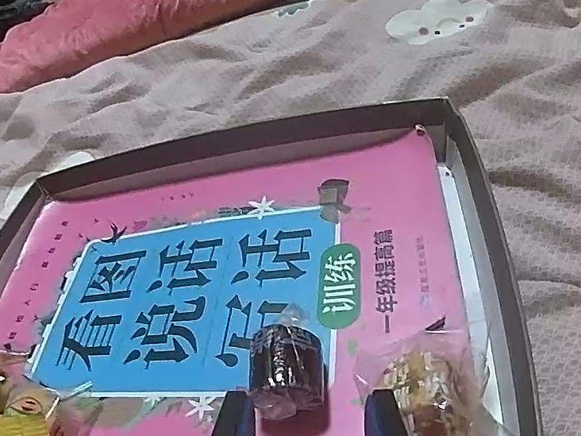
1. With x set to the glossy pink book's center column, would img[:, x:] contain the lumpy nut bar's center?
Yes
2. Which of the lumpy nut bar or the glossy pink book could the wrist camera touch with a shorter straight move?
The lumpy nut bar
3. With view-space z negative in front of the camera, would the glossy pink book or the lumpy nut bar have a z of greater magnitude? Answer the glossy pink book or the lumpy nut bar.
The glossy pink book
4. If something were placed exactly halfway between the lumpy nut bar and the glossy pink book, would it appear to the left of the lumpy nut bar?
Yes
